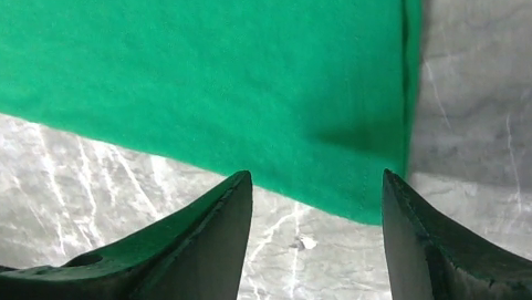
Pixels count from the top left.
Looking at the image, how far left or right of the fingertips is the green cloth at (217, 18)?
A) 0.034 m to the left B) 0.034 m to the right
A)
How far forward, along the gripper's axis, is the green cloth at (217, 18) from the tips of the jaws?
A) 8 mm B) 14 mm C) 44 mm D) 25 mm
C)
